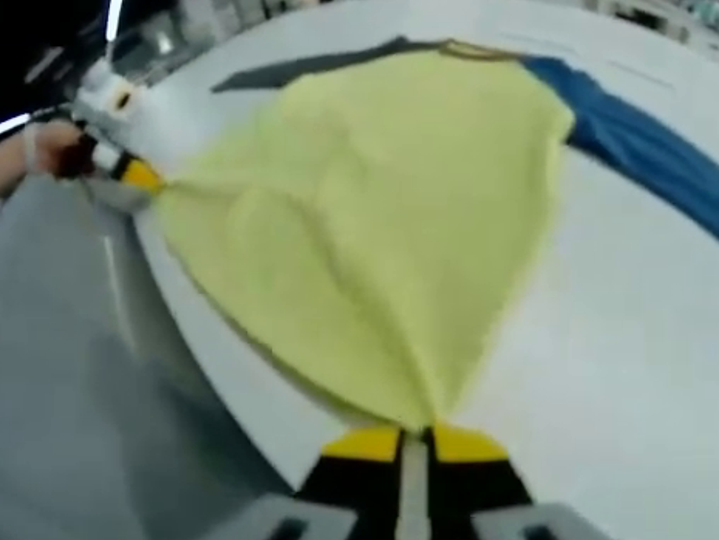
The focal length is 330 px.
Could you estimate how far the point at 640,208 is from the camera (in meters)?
0.148

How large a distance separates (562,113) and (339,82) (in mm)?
259

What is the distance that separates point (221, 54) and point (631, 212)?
4.246 feet

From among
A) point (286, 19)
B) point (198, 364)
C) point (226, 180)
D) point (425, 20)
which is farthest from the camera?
point (286, 19)

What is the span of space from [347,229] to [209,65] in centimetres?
105.3

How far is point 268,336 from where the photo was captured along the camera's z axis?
0.167 meters

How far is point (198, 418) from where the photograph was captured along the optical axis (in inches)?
5.85

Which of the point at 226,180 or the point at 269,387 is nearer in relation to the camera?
the point at 269,387

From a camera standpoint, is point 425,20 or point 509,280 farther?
point 425,20

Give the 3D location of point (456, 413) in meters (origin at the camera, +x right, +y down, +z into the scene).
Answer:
(0.038, 0.059, 0.119)

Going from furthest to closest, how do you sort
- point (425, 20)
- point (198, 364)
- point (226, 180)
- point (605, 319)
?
1. point (425, 20)
2. point (226, 180)
3. point (198, 364)
4. point (605, 319)

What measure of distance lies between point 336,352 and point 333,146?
0.584 ft

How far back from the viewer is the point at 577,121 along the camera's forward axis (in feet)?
0.648

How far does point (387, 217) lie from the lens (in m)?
0.191

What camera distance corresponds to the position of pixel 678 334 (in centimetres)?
10.0

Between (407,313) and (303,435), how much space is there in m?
0.075

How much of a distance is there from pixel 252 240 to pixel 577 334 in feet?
0.662

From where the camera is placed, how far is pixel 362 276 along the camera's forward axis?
6.73 inches

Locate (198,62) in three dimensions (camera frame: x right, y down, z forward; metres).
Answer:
(-0.719, -0.859, 1.045)

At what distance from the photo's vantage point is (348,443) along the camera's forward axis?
9.4cm

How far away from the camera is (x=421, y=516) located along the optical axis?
9.8 cm

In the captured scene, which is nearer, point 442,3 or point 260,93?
point 260,93

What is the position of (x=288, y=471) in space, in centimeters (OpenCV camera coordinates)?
(-3.5, 8.9, 12.3)
